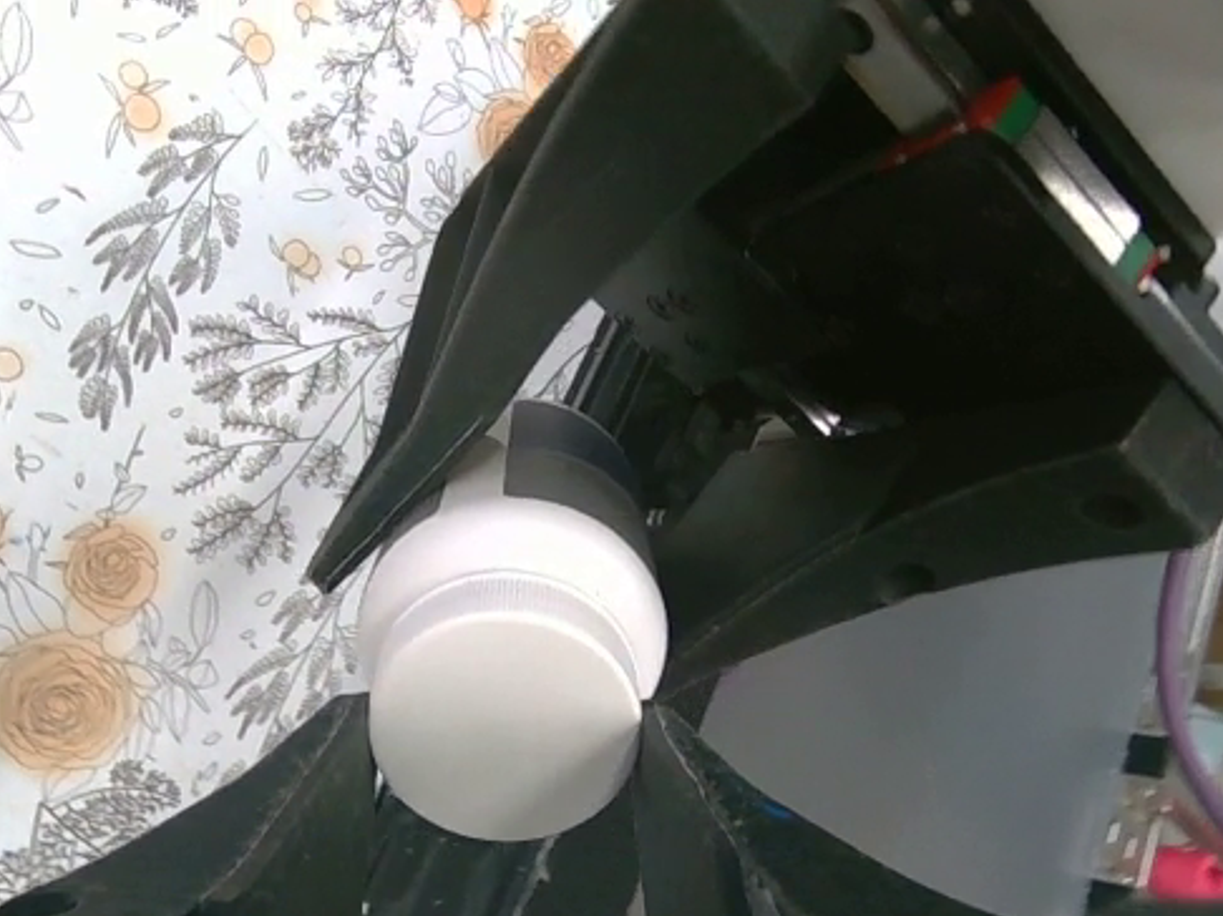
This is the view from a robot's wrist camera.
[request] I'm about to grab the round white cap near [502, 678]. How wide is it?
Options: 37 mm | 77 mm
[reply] 37 mm
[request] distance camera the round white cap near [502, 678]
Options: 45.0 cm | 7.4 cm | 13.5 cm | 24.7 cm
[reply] 13.5 cm
